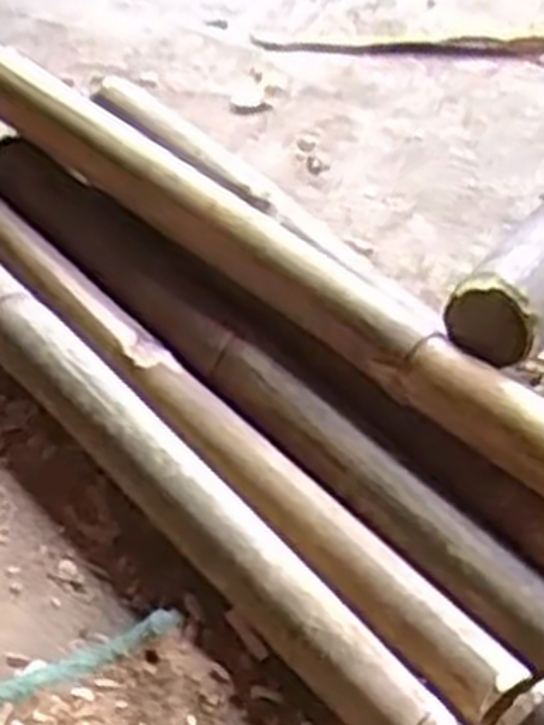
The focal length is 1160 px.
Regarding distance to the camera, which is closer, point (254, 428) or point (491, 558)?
point (491, 558)

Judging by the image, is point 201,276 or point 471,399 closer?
point 471,399

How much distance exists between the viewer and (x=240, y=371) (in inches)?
27.50

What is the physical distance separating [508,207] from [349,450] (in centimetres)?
31.8

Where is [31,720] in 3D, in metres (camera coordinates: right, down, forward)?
(-0.123, 0.182, 0.579)

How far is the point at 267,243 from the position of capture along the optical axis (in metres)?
0.715

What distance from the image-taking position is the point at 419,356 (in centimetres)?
64.4

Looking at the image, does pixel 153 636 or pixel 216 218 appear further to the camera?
pixel 216 218

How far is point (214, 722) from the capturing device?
1.889ft

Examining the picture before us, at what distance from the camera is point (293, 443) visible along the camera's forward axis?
669 millimetres

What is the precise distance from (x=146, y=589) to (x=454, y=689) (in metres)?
0.181

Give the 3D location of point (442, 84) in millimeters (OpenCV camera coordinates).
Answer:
(144, -232, 1012)

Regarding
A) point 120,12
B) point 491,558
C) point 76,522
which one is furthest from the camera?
point 120,12

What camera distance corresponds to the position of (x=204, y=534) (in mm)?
619

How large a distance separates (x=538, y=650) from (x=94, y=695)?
229 mm

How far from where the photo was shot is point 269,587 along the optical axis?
59.0cm

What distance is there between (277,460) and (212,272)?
0.445 feet

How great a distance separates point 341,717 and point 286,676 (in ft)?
0.130

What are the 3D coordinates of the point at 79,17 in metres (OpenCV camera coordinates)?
(-0.165, -0.293, 1.057)

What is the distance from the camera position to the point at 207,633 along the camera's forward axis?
610 millimetres

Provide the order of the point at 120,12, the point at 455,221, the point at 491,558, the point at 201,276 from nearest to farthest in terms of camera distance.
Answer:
the point at 491,558 < the point at 201,276 < the point at 455,221 < the point at 120,12

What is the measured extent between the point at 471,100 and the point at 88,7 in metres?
0.341

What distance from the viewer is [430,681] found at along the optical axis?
561mm
